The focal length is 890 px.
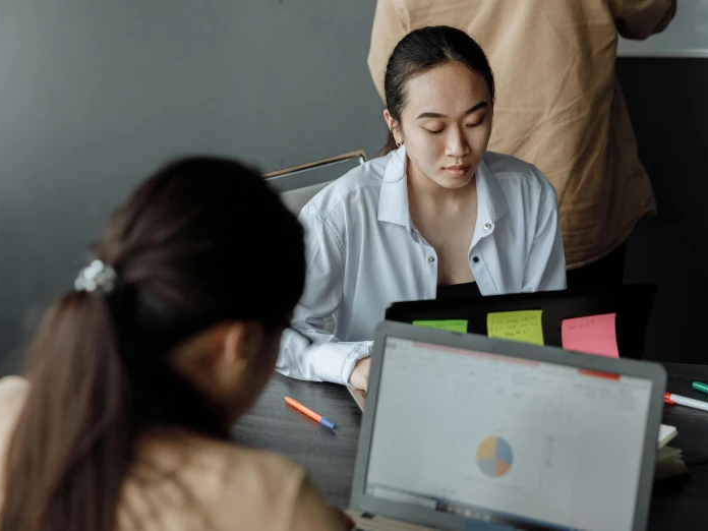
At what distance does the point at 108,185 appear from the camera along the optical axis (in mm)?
2664

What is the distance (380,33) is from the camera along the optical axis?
2226mm

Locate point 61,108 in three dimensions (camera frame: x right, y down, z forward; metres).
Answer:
(-0.86, -0.46, 2.60)

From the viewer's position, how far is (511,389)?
96 cm

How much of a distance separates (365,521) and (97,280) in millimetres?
468

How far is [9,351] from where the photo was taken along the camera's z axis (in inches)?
105

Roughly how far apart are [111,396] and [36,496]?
0.38ft

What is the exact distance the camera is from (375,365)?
3.29 ft

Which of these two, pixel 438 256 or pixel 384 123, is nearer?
pixel 438 256

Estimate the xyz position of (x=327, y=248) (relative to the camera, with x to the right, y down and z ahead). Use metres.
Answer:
(-0.05, -0.03, 1.65)

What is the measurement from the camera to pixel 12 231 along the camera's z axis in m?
2.65

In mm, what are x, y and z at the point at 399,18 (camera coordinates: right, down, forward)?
(110, -601, 2167)

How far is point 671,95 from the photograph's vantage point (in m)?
2.62

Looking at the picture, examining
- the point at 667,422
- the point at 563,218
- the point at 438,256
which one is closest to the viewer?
the point at 667,422

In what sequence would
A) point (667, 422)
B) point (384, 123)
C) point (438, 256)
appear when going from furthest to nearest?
point (384, 123) > point (438, 256) > point (667, 422)

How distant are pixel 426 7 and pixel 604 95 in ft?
1.55

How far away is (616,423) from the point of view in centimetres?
93

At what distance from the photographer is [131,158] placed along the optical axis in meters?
2.66

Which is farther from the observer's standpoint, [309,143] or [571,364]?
[309,143]

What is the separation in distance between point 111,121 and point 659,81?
1619mm

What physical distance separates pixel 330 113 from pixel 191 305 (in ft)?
6.36

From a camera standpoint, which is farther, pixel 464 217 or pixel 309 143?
pixel 309 143

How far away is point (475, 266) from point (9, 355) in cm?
143
